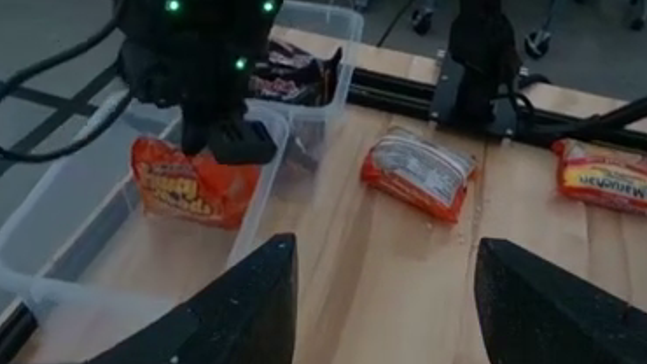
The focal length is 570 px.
Report the depth value at the packet at (196,182). Reply in plain English. -> Maybe 569 millimetres.
How far from the camera would you say the spot at (366,298) is? Reply in plain English. -> The spot at (366,298) sits about 592 millimetres away.
Is the spot at (621,28) at a shallower depth than the spot at (466,240)? -> no
The spot at (411,244) and the spot at (607,23): which of them is farther from the lens? Reply in plain English. -> My answer is the spot at (607,23).
Which is farther from the spot the photo was taken from, the spot at (242,67) or the spot at (570,356)? Reply in plain English. -> The spot at (242,67) is deeper.
